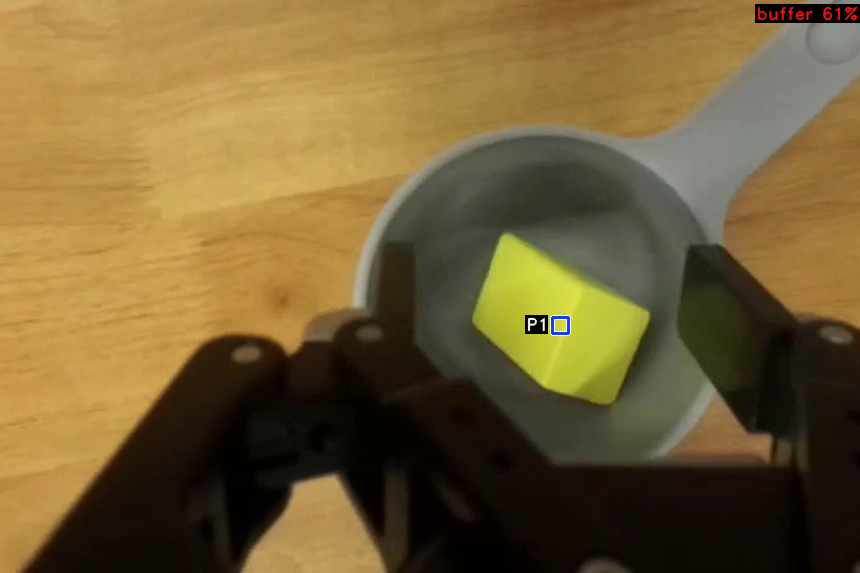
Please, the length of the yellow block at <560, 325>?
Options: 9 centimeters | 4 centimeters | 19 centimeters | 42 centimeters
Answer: 4 centimeters
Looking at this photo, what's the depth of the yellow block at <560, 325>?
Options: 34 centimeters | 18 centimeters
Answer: 18 centimeters
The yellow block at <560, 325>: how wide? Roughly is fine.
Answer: 3 centimeters
